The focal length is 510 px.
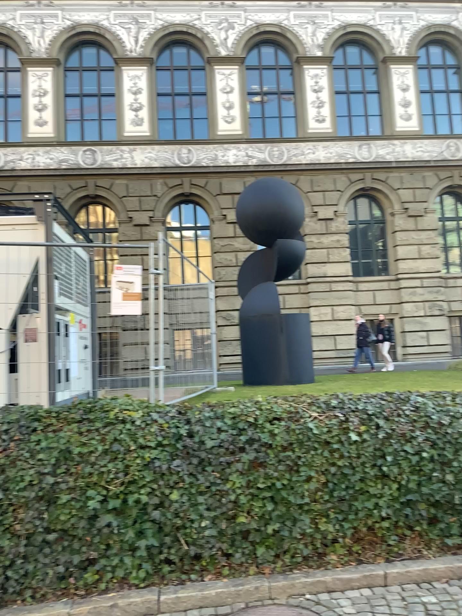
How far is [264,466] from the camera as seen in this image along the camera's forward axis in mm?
3844

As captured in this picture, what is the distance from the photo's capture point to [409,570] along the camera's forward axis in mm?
3633

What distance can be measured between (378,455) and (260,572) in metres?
1.23

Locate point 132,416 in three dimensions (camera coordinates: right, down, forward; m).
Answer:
(-0.76, 0.89, 3.98)

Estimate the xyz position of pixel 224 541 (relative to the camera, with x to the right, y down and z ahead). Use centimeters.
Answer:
(-5, 177, 377)

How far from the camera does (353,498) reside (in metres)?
3.87

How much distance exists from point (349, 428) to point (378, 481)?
44 centimetres

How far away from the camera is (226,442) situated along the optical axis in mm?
3877

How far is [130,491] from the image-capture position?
3742 millimetres

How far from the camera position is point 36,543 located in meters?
3.64

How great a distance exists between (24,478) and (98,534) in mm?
669

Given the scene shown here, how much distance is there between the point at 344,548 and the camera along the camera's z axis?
385 cm

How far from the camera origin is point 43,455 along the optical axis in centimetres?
377

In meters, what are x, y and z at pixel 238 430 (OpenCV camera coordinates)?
(0.06, 1.00, 3.94)

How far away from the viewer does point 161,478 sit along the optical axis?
377cm
